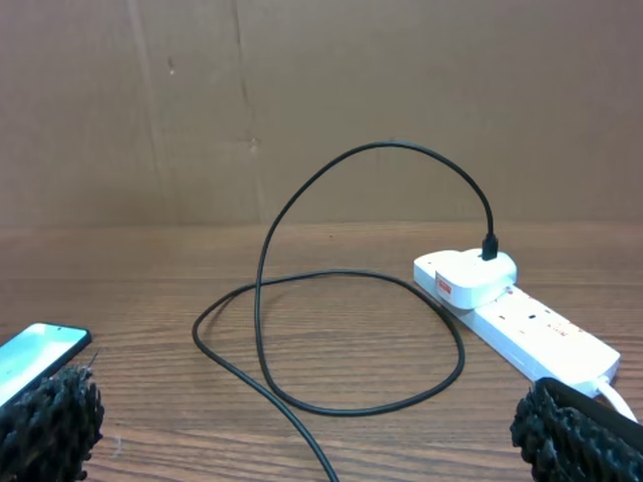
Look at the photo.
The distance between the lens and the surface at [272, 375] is thirty-six centimetres.
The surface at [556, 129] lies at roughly fifty-five centimetres from the camera.
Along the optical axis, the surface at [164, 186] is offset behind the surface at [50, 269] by nine centimetres.
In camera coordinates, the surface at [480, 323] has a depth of thirty-eight centimetres.
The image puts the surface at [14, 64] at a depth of sixty centimetres.
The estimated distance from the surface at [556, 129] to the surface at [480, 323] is thirty-two centimetres.
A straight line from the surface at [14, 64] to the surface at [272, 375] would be fifty-eight centimetres long.
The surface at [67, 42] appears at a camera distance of fifty-eight centimetres.
